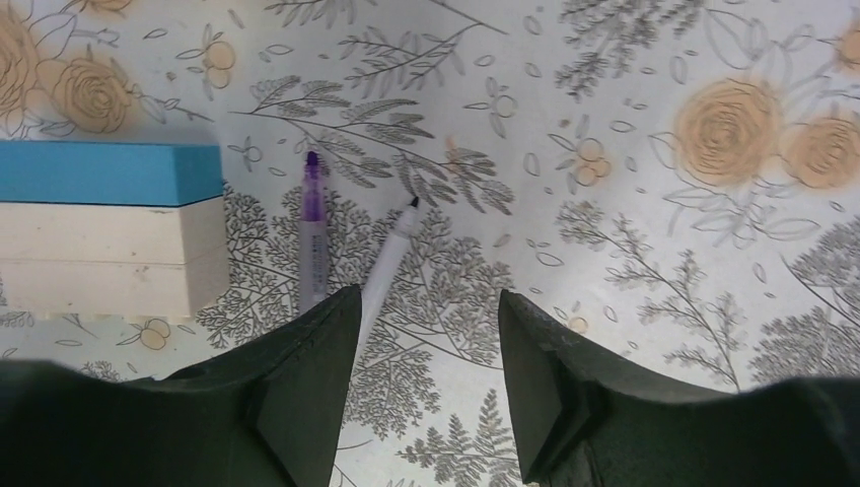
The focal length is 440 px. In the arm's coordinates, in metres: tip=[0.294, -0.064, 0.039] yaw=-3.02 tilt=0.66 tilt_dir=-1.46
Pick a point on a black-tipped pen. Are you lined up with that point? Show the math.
Black-tipped pen: at (390, 249)
Spot straight below the gripper: (425, 278)
Offset right in the picture ≈ -0.013 m
Offset up in the picture ≈ 0.014 m
Picture right, in the arm's axes = (cos(yaw), sin(yaw)) = (cos(-3.02), sin(-3.02)) = (-0.993, -0.121)
Picture up, in the arm's axes = (-sin(yaw), cos(yaw)) = (0.121, -0.993)
Move = offset right · picture right + offset up · picture up = -0.013 · (-0.993, -0.121) + 0.014 · (0.121, -0.993) = (0.015, -0.012) m
Target = tip + move = (0.294, -0.064) + (0.015, -0.012) = (0.309, -0.076) m
Length of the move = √(0.015² + (-0.012)²) = 0.019 m
Lined up (within 0.02 m)? 0.019 < 0.02, so yes
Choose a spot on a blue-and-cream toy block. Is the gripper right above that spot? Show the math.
Blue-and-cream toy block: at (102, 245)
Spot straight below the gripper: (425, 278)
Offset right in the picture ≈ -0.107 m
Offset up in the picture ≈ 0.020 m
Picture right, in the arm's axes = (cos(yaw), sin(yaw)) = (cos(-3.02), sin(-3.02)) = (-0.993, -0.121)
Picture up, in the arm's axes = (-sin(yaw), cos(yaw)) = (0.121, -0.993)
Move = offset right · picture right + offset up · picture up = -0.107 · (-0.993, -0.121) + 0.020 · (0.121, -0.993) = (0.109, -0.007) m
Target = tip + move = (0.294, -0.064) + (0.109, -0.007) = (0.403, -0.071) m
Length of the move = √(0.109² + (-0.007)²) = 0.109 m
Lined up (within 0.02 m)? 0.109 ≥ 0.02, so no
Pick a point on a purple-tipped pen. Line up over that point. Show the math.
Purple-tipped pen: at (313, 238)
Spot straight below the gripper: (425, 278)
Offset right in the picture ≈ -0.042 m
Offset up in the picture ≈ 0.018 m
Picture right, in the arm's axes = (cos(yaw), sin(yaw)) = (cos(-3.02), sin(-3.02)) = (-0.993, -0.121)
Picture up, in the arm's axes = (-sin(yaw), cos(yaw)) = (0.121, -0.993)
Move = offset right · picture right + offset up · picture up = -0.042 · (-0.993, -0.121) + 0.018 · (0.121, -0.993) = (0.044, -0.013) m
Target = tip + move = (0.294, -0.064) + (0.044, -0.013) = (0.338, -0.077) m
Length of the move = √(0.044² + (-0.013)²) = 0.046 m
Already lined up (within 0.02 m)? 0.046 ≥ 0.02, so no
